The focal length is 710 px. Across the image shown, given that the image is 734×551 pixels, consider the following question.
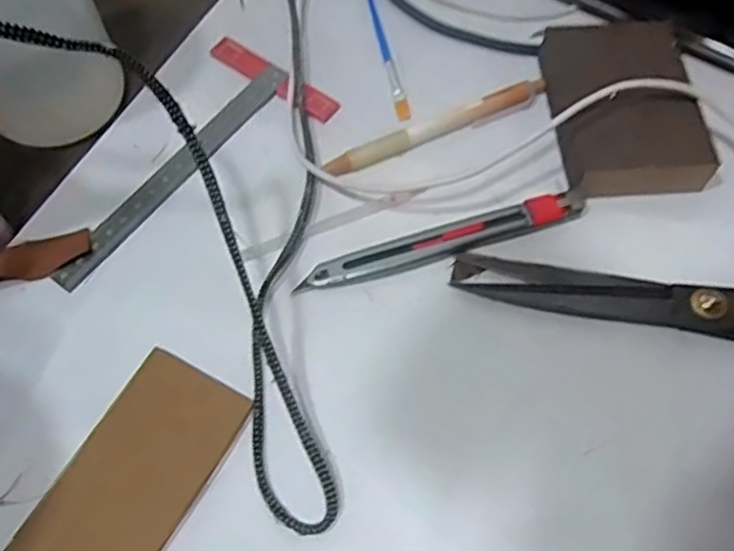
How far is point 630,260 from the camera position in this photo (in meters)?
0.343

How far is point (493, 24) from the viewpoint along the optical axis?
423 mm

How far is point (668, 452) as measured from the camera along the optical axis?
0.982 feet

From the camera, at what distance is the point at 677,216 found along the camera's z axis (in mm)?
356

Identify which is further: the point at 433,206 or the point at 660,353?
the point at 433,206

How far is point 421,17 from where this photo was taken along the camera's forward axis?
0.422 m

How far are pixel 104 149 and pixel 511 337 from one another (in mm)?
238

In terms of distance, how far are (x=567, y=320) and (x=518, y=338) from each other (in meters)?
0.026

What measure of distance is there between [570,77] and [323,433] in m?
0.224

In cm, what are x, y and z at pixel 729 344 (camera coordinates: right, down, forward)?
(16.8, 3.2, 32.7)

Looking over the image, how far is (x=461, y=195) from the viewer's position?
0.370 meters

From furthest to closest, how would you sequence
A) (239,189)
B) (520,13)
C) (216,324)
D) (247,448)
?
(520,13) > (239,189) > (216,324) > (247,448)

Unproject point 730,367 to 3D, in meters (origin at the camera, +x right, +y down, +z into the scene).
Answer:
(0.165, 0.042, 0.321)

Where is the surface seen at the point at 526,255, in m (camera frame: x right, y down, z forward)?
(0.078, -0.010, 0.347)

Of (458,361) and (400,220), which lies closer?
(458,361)

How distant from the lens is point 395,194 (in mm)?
369

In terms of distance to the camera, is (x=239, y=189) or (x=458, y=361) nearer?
(x=458, y=361)

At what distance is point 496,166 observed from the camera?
38.0 cm

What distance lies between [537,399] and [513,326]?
3.7cm

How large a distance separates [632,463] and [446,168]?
6.85 inches

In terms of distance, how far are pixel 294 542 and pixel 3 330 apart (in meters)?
0.167

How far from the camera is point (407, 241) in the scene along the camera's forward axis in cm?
35.2

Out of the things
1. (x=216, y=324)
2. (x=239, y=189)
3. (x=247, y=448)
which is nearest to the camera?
(x=247, y=448)
